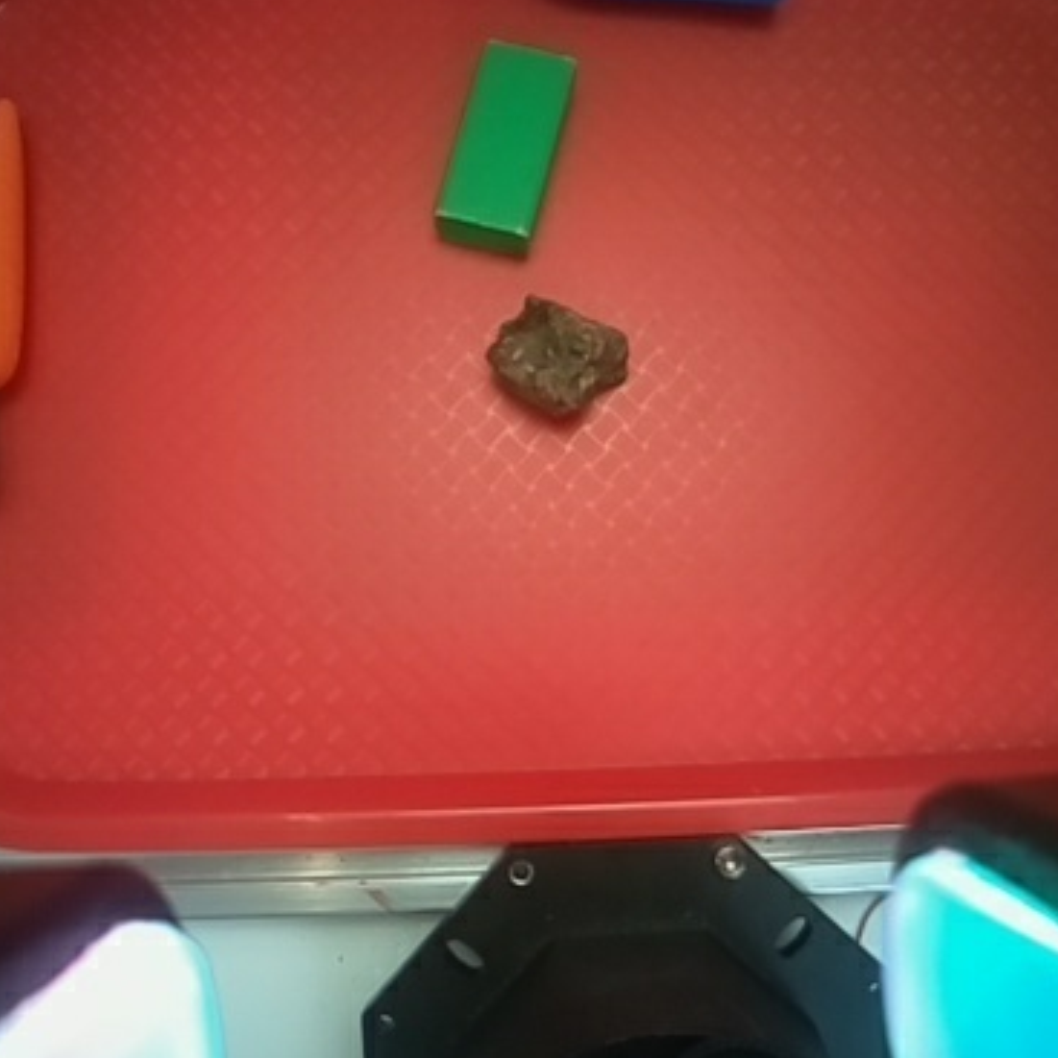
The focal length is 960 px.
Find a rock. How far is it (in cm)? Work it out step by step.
Location: (563, 356)
Edge pixels: (500, 327), (612, 391)
Size in the image = √((612 - 500)² + (391 - 327)²) = 129 px
Real size ≈ 3.6 cm
Distance from the camera = focal length · real size / size in the image = 960 · 3.6 / 129 = 26.8 cm
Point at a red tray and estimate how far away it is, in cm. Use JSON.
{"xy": [895, 632], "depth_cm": 26.6}
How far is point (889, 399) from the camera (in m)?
0.27
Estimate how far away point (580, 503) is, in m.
0.27
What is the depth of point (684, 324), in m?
0.27
